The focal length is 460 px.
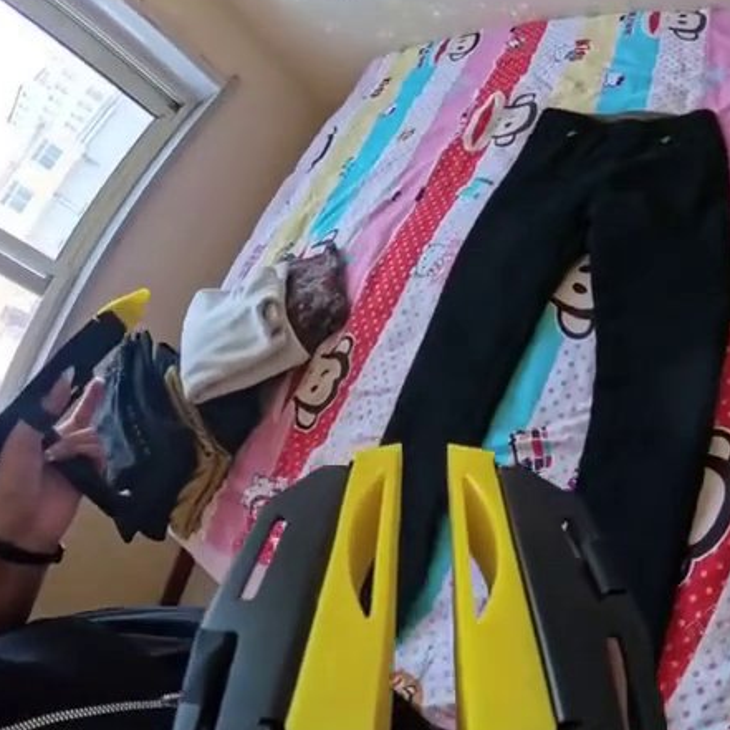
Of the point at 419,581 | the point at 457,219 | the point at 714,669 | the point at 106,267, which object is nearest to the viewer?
the point at 714,669

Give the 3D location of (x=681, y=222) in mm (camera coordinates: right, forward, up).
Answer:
(445, 572, 230)

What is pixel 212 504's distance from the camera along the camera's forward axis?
87.5 cm

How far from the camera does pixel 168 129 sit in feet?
5.24

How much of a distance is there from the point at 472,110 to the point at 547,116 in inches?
9.35

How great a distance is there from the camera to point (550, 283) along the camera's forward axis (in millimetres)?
655

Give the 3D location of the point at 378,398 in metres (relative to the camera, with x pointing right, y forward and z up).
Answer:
(0.021, 0.757, -0.053)

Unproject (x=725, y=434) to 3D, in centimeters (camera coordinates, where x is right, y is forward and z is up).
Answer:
(41.6, 43.2, -6.0)

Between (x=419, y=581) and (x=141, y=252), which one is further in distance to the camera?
(x=141, y=252)

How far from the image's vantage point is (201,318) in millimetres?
934

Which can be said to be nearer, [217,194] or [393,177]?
[393,177]

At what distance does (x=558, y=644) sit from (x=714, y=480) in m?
0.51

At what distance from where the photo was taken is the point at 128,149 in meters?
1.57

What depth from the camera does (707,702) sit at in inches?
11.66

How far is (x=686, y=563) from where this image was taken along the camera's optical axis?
0.39 m

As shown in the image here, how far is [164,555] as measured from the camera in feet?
5.76

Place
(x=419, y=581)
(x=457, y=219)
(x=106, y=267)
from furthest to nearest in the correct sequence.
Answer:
(x=106, y=267) > (x=457, y=219) > (x=419, y=581)

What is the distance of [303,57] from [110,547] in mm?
1984

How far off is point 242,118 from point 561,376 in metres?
1.56

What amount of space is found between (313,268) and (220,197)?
81.2 centimetres

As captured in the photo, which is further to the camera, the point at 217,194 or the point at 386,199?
the point at 217,194

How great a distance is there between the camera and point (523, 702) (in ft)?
0.17

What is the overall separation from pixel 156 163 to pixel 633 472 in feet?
5.57
